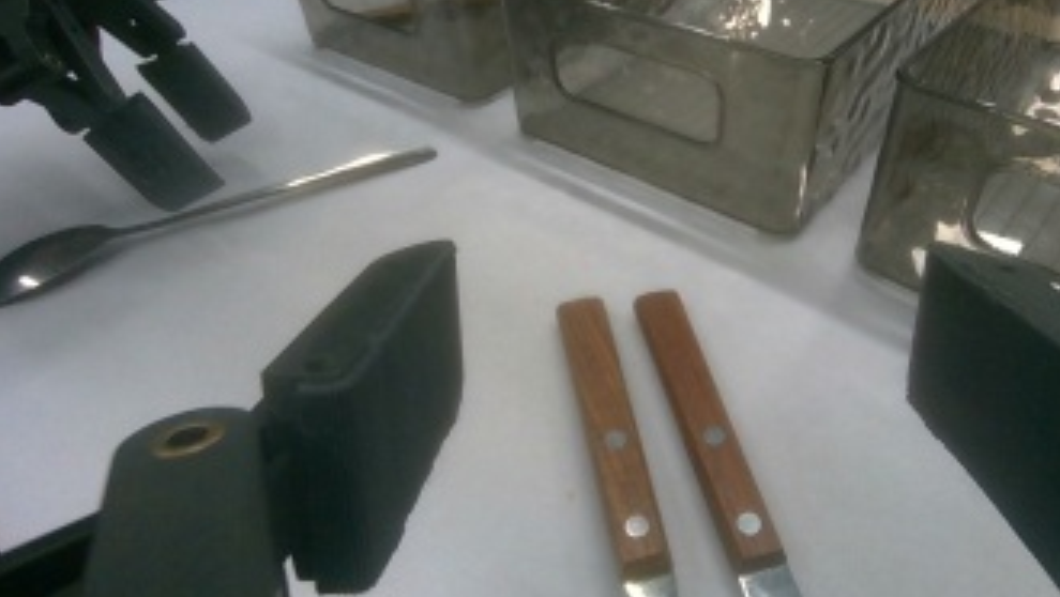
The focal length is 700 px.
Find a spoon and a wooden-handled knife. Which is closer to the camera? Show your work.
Spoon: at (59, 255), depth ≈ 27.1 cm
Wooden-handled knife: at (743, 521), depth ≈ 17.6 cm
Comparison: 17.6 < 27.1
Closer to the camera: wooden-handled knife
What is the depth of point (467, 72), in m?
0.356
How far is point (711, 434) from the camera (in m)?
0.197
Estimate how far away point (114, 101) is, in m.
0.235
